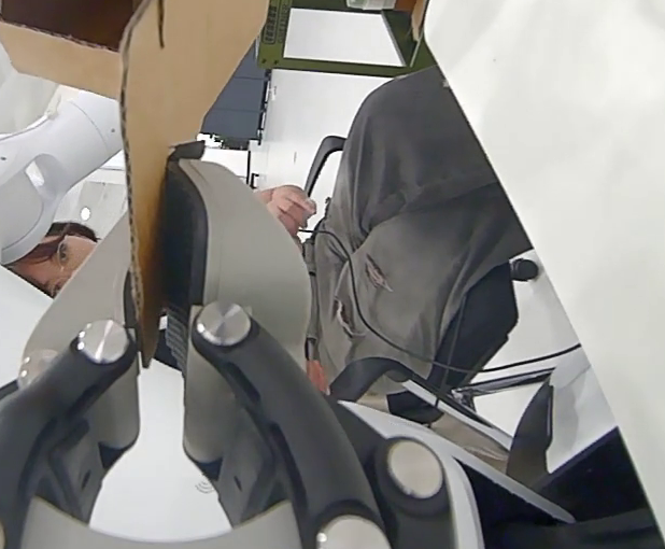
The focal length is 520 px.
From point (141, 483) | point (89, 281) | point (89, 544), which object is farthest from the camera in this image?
point (141, 483)

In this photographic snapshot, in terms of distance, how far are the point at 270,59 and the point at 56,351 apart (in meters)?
0.977

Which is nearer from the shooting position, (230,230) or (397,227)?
(230,230)

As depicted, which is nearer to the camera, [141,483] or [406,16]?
[141,483]

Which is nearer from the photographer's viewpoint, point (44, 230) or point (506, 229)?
point (44, 230)

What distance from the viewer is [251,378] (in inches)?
3.13

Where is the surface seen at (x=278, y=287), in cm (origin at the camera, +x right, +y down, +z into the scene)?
(-1.1, 0.3, 9.9)

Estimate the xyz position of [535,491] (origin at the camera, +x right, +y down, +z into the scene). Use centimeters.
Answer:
(26.3, 28.8, 81.0)

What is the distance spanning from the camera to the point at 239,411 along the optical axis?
0.085 meters

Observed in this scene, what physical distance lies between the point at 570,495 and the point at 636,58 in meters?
0.621

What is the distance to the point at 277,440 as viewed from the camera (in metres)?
0.073

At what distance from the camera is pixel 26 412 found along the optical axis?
0.217ft

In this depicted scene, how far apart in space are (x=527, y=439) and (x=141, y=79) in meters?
0.907

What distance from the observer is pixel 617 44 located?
34.0 centimetres

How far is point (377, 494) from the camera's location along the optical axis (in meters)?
0.074

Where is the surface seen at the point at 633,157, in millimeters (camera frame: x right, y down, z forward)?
(171, -68, 336)

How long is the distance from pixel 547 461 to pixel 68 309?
84.6 cm

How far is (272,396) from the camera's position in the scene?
7.8 cm

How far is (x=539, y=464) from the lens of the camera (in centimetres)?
84.2

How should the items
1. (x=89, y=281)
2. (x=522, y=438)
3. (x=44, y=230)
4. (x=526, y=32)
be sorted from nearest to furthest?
(x=89, y=281)
(x=526, y=32)
(x=44, y=230)
(x=522, y=438)

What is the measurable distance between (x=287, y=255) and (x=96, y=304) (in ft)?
0.125

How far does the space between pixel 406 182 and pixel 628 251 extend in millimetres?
398

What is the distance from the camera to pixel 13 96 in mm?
5246
